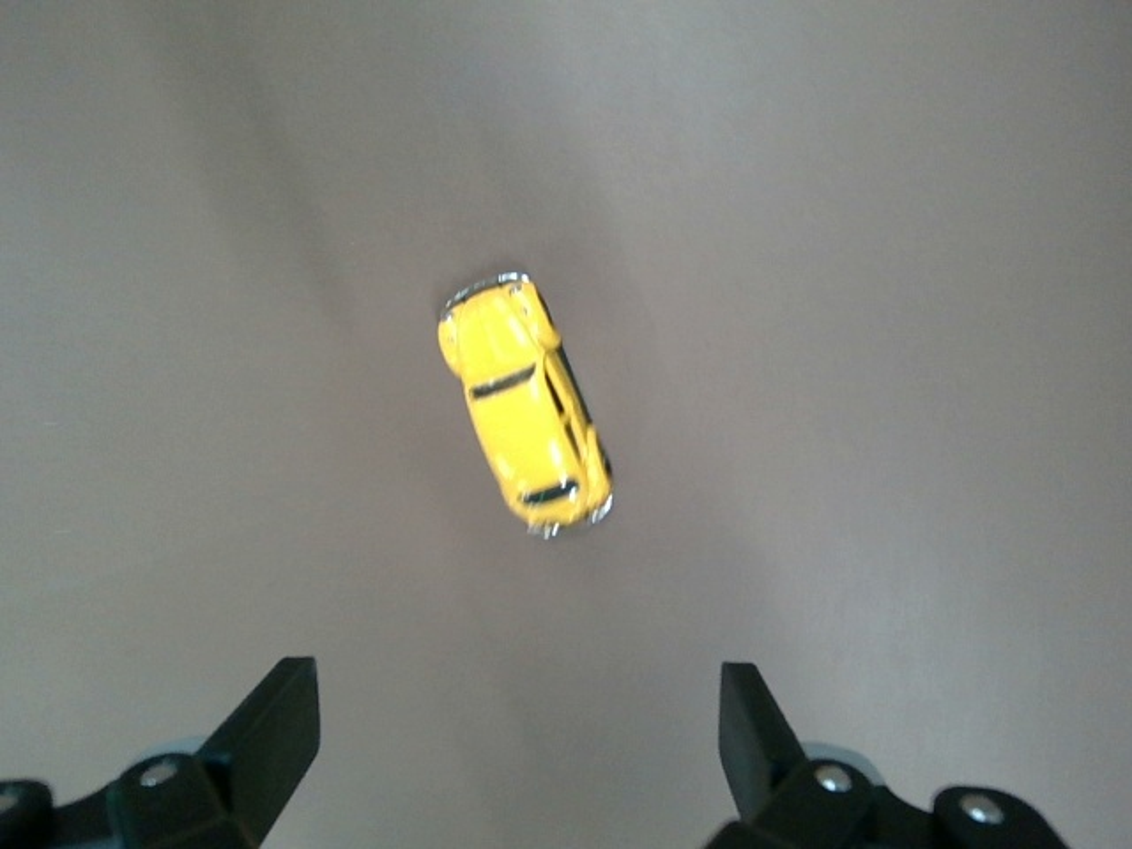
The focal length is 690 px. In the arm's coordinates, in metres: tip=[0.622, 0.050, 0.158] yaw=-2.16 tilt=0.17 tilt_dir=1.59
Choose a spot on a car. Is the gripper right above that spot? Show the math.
Car: at (526, 404)
Where the gripper would land: (584, 505)
Offset right in the image ≈ -0.022 m
Offset up in the image ≈ 0.045 m
Image right, in the arm's axes = (cos(yaw), sin(yaw)) = (cos(-2.16), sin(-2.16)) = (-0.556, -0.831)
Image up, in the arm's axes = (-sin(yaw), cos(yaw)) = (0.831, -0.556)
Move = offset right · image right + offset up · image up = -0.022 · (-0.556, -0.831) + 0.045 · (0.831, -0.556) = (0.050, -0.007) m
Target = tip + move = (0.622, 0.050) + (0.050, -0.007) = (0.672, 0.043) m
Length of the move = √(0.050² + (-0.007)²) = 0.050 m
Lined up (within 0.02 m)? 0.050 ≥ 0.02, so no
